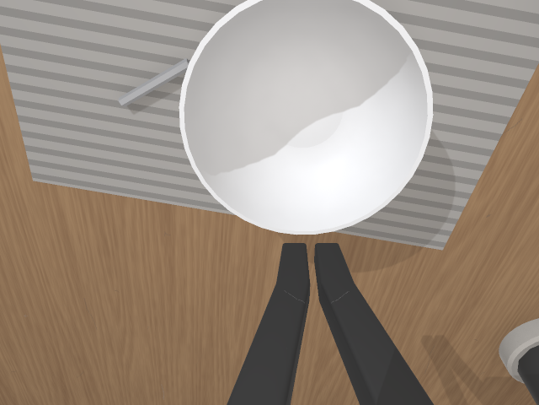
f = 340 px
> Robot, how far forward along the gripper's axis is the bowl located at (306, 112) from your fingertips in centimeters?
14.8 cm
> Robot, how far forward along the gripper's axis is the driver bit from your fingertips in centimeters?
15.1 cm
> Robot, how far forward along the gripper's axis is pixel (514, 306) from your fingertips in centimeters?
14.6 cm
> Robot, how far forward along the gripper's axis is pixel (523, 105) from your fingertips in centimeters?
14.4 cm
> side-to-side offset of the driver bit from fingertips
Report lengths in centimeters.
left by 10.4 cm
